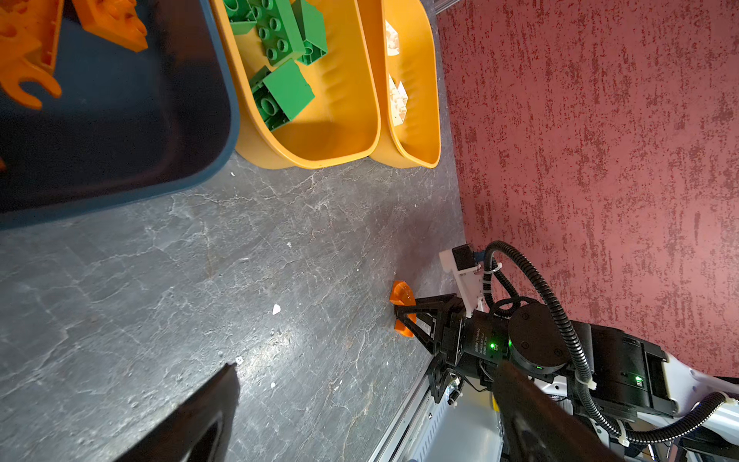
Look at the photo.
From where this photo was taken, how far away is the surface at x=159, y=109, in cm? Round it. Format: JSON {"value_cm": 18}
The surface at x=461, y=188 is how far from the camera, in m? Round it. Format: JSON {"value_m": 0.77}
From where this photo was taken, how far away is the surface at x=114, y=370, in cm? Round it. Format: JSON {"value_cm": 16}
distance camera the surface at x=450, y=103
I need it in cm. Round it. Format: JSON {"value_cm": 73}
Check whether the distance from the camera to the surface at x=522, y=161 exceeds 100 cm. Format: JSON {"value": false}
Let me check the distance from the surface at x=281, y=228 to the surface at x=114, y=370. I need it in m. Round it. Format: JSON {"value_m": 0.15}
